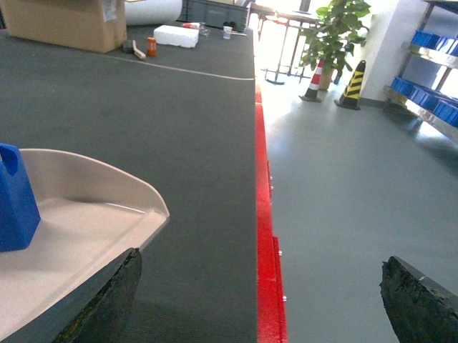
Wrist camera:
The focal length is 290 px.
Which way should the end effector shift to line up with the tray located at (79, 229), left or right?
left
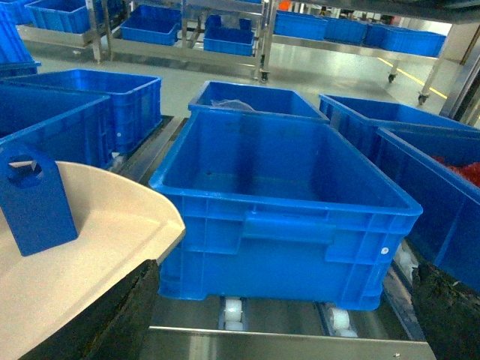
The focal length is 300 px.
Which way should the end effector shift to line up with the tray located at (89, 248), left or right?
left
